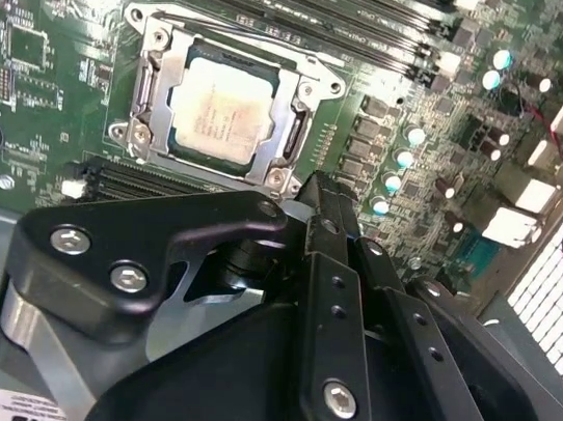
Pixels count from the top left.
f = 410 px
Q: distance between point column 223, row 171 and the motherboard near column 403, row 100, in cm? 9.5 centimeters
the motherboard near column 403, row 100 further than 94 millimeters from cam Yes
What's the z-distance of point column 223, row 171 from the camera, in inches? 8.3 inches
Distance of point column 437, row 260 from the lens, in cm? 23.9 centimeters
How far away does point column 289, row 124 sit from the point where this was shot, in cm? 19.9 centimeters
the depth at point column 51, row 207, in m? 0.075 meters
